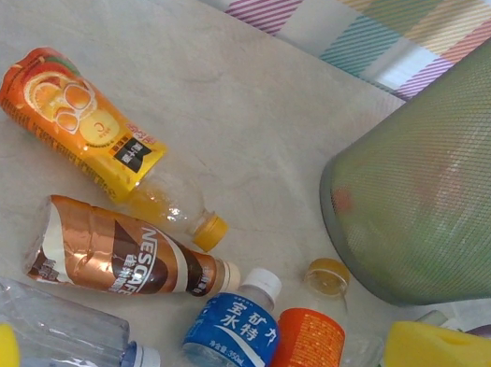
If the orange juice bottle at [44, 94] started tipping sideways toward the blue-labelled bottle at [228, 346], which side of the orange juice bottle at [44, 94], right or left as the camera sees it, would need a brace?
Right.
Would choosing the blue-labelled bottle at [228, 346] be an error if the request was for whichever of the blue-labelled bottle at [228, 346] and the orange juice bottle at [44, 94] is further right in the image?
No.
